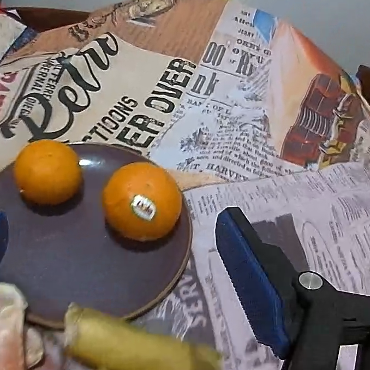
Question: what is distance between the point at 23,23 and the dark plate at 97,274
No need to be exact. Tell me briefly.
Answer: Estimated: 939mm.

Question: In three-dimensional space, how far apart are the point at 210,268 and the point at 152,110? No need to be exact. Tell me briefly.
Answer: About 241mm, straight-line.

Question: Along the camera's depth axis, how much farther is the point at 317,194 than the dark plate at 97,274? No need to be exact. Answer in a sentence.
Answer: The point at 317,194 sits 96mm further back.

